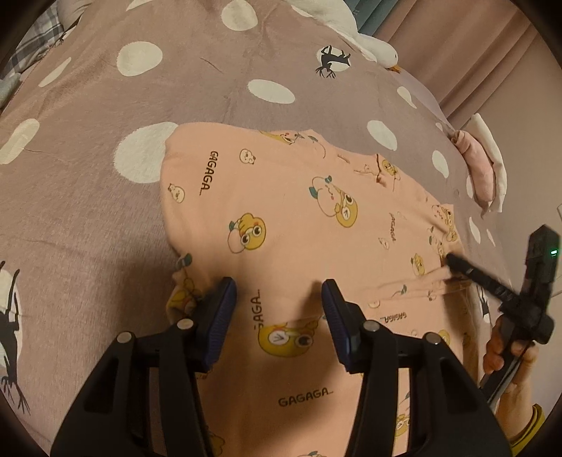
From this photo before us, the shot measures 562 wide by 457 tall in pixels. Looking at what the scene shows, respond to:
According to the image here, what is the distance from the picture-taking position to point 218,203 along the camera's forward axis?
0.416 ft

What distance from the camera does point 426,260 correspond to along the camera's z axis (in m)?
0.190

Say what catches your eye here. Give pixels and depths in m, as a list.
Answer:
- peach garment (299, 218): 0.144 m
- mauve dotted blanket (105, 176): 0.112 m

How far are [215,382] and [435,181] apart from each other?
443 mm

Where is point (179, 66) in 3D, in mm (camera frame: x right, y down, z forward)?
(-129, -210, 193)

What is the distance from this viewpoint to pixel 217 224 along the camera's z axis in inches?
4.81

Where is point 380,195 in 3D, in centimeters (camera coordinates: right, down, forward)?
(10.2, -3.6, 20.4)

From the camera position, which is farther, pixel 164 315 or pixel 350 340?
pixel 164 315

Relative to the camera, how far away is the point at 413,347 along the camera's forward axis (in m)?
0.063

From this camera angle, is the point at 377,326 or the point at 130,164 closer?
the point at 377,326

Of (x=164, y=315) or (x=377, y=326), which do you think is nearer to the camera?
(x=377, y=326)

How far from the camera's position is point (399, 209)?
8.25 inches

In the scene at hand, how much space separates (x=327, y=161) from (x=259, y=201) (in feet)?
0.291

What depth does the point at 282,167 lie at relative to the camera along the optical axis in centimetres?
15.7

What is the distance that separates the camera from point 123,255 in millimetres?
98

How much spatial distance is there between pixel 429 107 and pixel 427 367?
918mm

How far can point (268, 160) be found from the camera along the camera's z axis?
15.4cm

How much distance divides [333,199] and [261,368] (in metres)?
0.130
